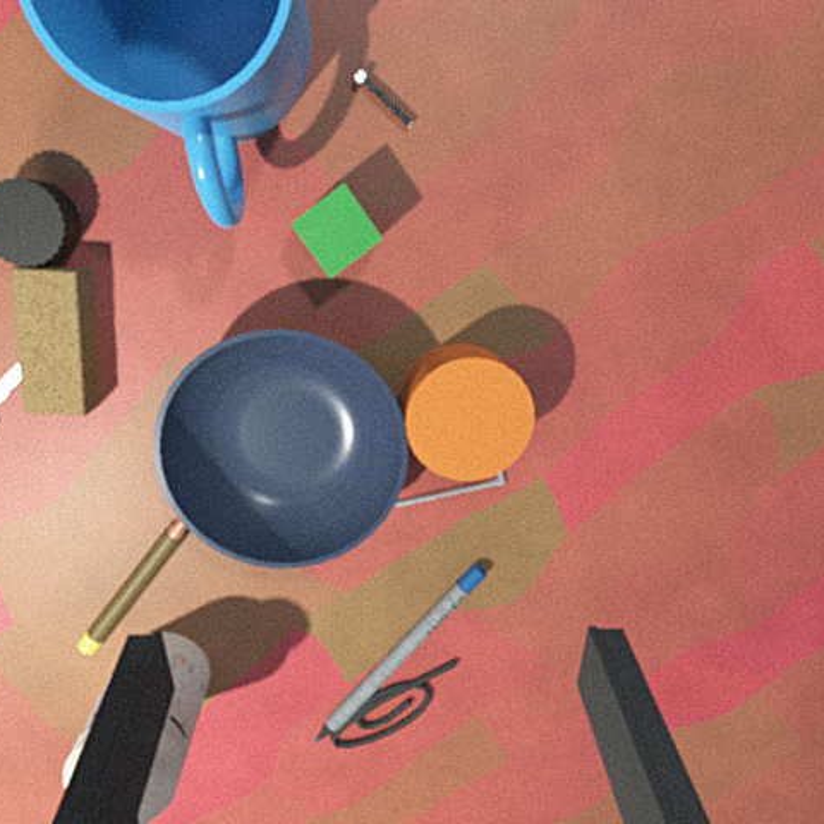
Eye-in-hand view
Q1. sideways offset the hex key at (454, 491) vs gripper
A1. right: 4.7 cm

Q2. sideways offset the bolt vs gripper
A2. right: 0.6 cm

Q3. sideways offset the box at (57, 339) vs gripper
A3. left: 14.3 cm

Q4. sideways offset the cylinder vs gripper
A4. right: 4.6 cm

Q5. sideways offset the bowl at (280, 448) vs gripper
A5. left: 4.4 cm

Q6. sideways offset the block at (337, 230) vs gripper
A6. left: 1.3 cm

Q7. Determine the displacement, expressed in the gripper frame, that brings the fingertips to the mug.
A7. left: 7.9 cm, then up: 7.6 cm, then forward: 25.5 cm

